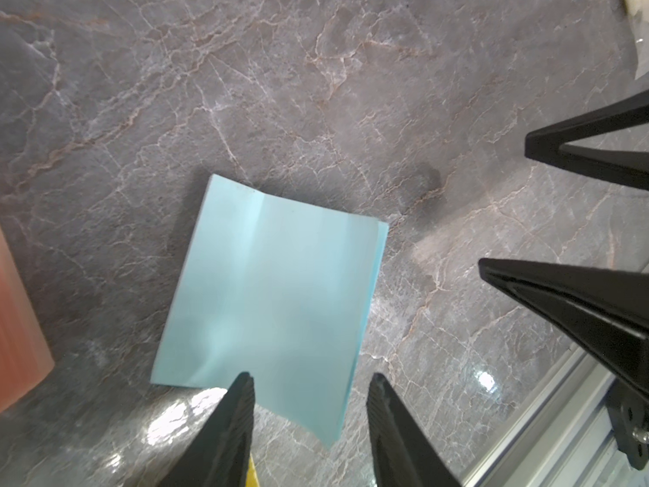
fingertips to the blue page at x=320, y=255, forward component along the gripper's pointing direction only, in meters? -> 0.035 metres.
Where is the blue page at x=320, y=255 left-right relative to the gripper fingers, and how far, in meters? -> Right by 0.006 metres.
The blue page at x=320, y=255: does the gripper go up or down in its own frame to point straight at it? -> Up.
